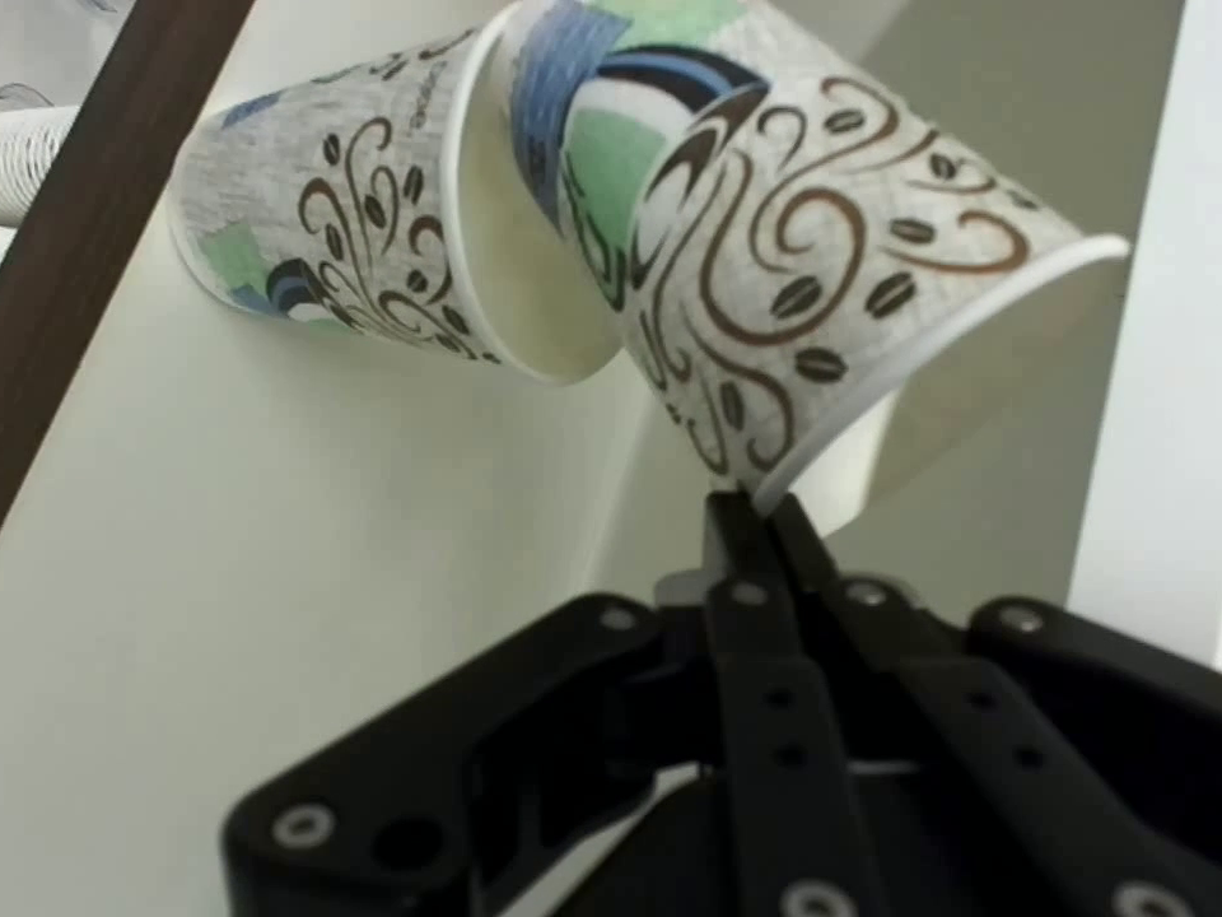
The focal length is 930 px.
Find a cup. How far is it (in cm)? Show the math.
Position in the image: (803, 240)
Edges: (653, 386), (863, 70)
Apparent size = sqrt((863 - 653)^2 + (386 - 70)^2) = 379 px
True size ≈ 6.3 cm
Depth = focal length * true size / apparent size = 930 * 6.3 / 379 = 15.5 cm
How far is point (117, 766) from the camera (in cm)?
27.3
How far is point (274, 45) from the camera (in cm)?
28.0
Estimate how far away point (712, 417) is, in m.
0.156
